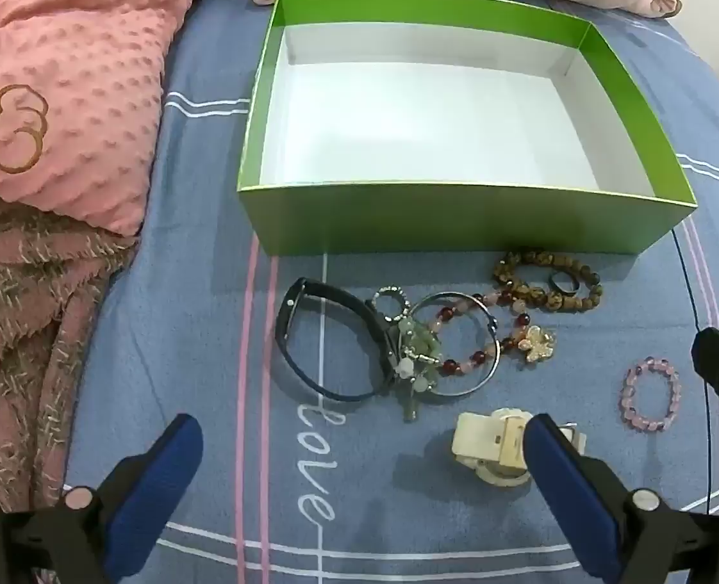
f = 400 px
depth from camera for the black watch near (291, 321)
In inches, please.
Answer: 8.6 in
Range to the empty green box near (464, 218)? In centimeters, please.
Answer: 20.4 cm
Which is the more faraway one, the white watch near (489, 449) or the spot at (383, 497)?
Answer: The spot at (383, 497)
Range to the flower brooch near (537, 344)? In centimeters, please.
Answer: 20.9 cm
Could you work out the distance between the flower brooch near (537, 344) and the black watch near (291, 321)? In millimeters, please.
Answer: 142 mm
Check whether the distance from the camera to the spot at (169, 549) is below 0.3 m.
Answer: Yes
